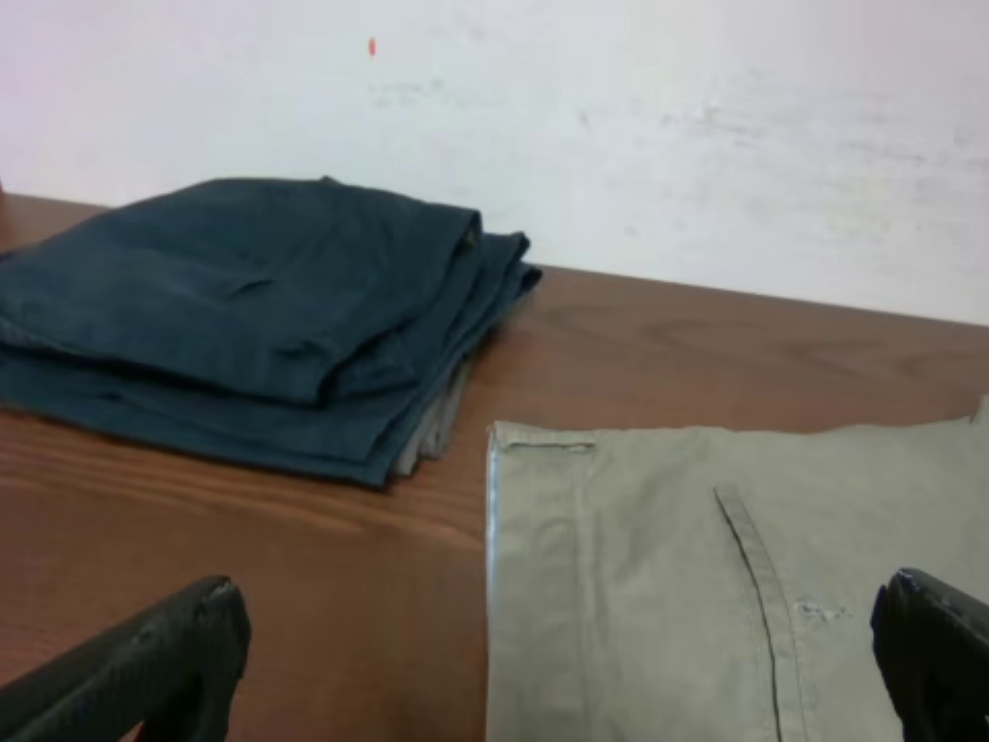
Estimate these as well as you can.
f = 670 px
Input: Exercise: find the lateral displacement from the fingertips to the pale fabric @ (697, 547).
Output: right: 6.3 centimeters
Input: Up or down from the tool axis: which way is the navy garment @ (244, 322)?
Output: down
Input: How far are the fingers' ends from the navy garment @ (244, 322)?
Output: roughly 31.7 centimeters
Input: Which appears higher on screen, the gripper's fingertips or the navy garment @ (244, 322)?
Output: the navy garment @ (244, 322)
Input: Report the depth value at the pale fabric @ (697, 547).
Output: roughly 31.2 centimeters
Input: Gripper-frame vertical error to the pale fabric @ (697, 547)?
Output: down: 13.8 centimeters
